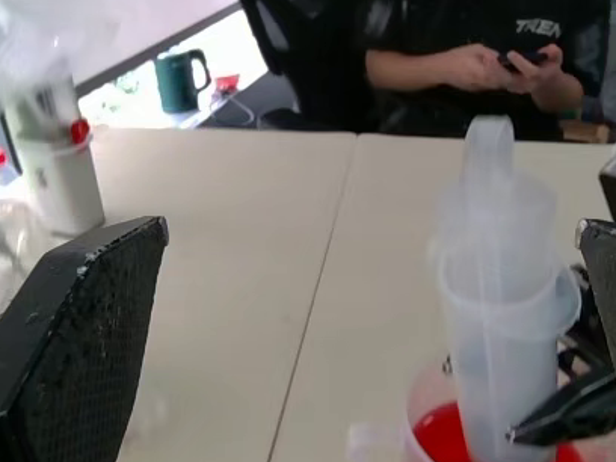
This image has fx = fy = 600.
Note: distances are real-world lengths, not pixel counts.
- distance between the spot at pixel (80, 394) and the spot at pixel (443, 62): 97 cm
- the spot at pixel (443, 62) rearward offset from the spot at pixel (64, 233): 38 cm
- the spot at pixel (505, 370) camera depth: 22 cm
- lens-to-spot at pixel (515, 26) distance: 94 cm
- the spot at pixel (107, 322) depth: 8 cm
